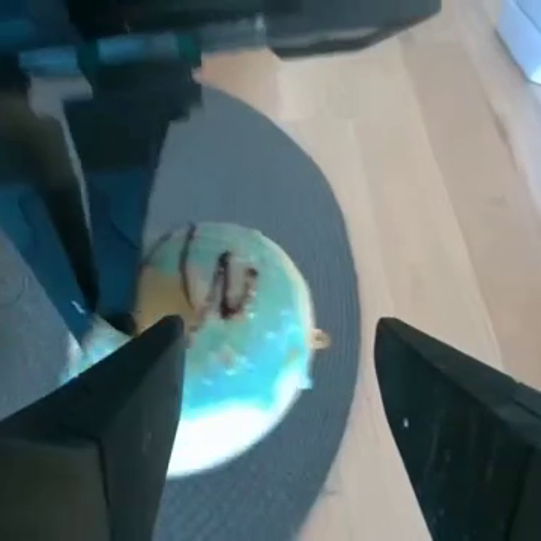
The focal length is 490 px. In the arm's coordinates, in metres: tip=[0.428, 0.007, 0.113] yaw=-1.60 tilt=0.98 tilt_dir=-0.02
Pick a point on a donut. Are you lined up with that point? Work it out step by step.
Donut: at (224, 325)
Spot straight below the gripper: (281, 373)
Gap right in the picture ≈ -0.014 m
Gap up in the picture ≈ 0.012 m
Picture right, in the arm's axes = (cos(yaw), sin(yaw)) = (cos(-1.60), sin(-1.60)) = (-0.029, -1.000)
Picture up, in the arm's axes = (-sin(yaw), cos(yaw)) = (1.000, -0.029)
Move = gap right × picture right + gap up × picture up = -0.014 × (-0.029, -1.000) + 0.012 × (1.000, -0.029) = (0.012, 0.014) m
New position = tip + move = (0.428, 0.007) + (0.012, 0.014) = (0.440, 0.021) m
Length of the move = √(0.012² + 0.014²) = 0.018 m
Lined up (within 0.02 m)? 0.018 < 0.02, so yes
